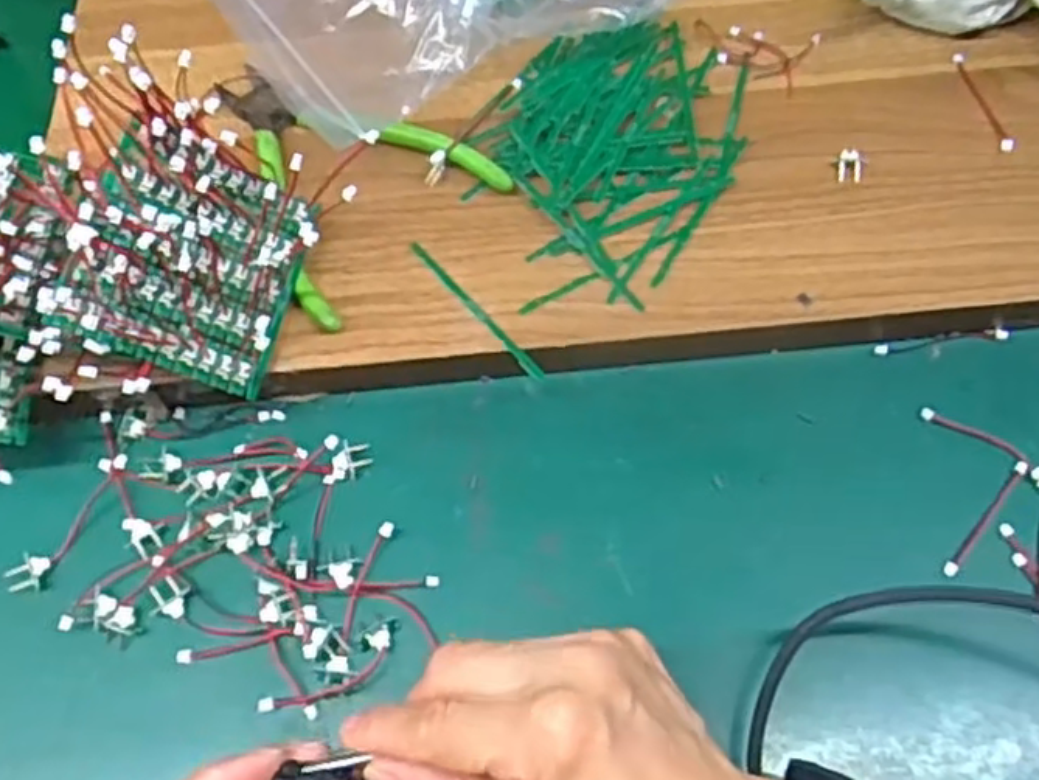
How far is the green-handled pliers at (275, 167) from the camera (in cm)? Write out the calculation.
Opposite edges: (214, 87), (511, 189)
Actual size parallel to the image plane ≈ 14.1 cm
Apparent size = √((511 - 214)² + (189 - 87)²) = 314 px
Focal length ≈ 970 px
Depth = focal length · actual size / apparent size = 970 · 14.1 / 314 = 43.6 cm
